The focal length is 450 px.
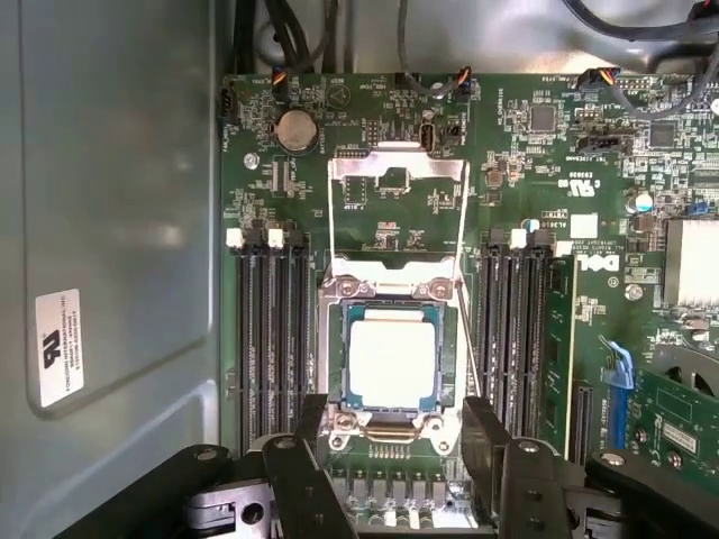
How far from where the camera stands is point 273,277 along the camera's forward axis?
0.227m

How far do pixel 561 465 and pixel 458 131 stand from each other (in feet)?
0.519

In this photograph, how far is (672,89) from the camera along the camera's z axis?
21.4 cm

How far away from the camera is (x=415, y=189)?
223mm

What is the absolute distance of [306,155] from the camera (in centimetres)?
22.6

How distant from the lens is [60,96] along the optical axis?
110mm

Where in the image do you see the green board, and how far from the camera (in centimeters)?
(528, 168), 22.0 centimeters

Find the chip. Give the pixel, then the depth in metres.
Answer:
(392, 359), 0.221 metres

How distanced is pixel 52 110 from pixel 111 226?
41 millimetres

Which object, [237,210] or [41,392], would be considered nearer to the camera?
[41,392]

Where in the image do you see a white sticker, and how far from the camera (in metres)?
(60, 347), 0.120 metres

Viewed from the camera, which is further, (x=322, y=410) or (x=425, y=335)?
(x=425, y=335)

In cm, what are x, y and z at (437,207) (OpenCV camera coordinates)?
(3.9, -3.4, 22.4)

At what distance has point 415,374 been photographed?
221 millimetres

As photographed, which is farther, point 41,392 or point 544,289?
point 544,289

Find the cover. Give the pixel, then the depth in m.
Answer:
(422, 166), 0.214 m

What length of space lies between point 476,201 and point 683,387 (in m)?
0.118

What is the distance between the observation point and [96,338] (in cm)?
13.6

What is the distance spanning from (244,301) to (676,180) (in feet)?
0.738

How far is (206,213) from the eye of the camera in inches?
8.60

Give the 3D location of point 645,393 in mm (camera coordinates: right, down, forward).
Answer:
(130, 54, 200)
